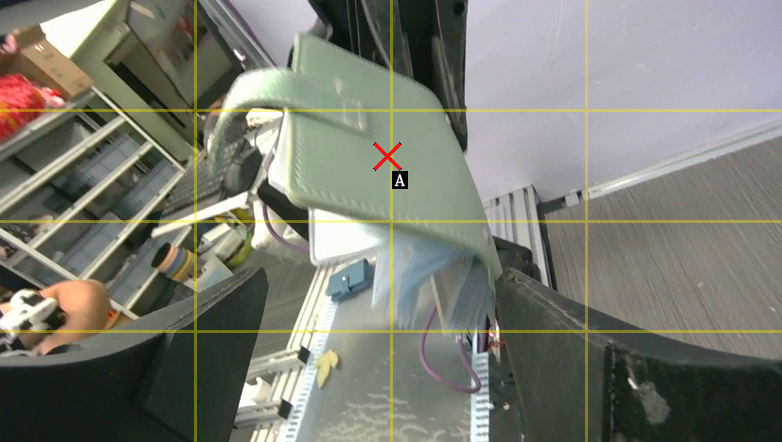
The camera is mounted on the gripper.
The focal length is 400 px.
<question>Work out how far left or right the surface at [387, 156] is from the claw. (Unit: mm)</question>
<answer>right 4</answer>
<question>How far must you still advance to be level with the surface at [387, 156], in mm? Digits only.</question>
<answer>22</answer>
